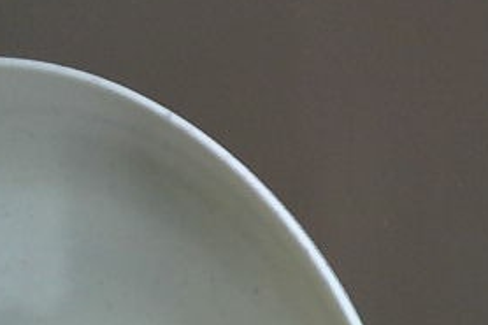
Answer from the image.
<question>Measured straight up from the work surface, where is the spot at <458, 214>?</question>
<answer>It's 0.0 cm up.</answer>
